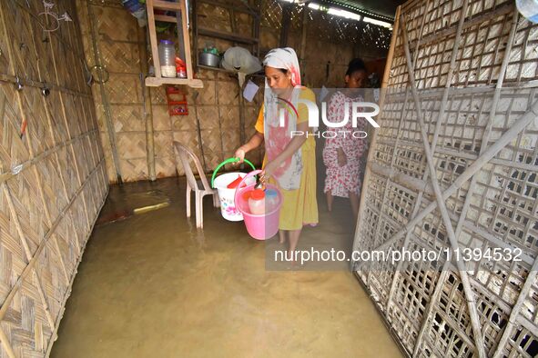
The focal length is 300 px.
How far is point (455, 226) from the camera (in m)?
1.272
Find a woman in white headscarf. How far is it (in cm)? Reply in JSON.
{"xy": [288, 144], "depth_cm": 192.6}
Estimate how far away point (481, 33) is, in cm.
119.6
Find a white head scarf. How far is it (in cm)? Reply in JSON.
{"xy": [289, 116], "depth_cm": 191.5}
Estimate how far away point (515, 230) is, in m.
1.095
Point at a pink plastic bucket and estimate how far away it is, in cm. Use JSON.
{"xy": [262, 221], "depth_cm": 184.1}
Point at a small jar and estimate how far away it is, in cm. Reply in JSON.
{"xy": [167, 58], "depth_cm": 241.6}
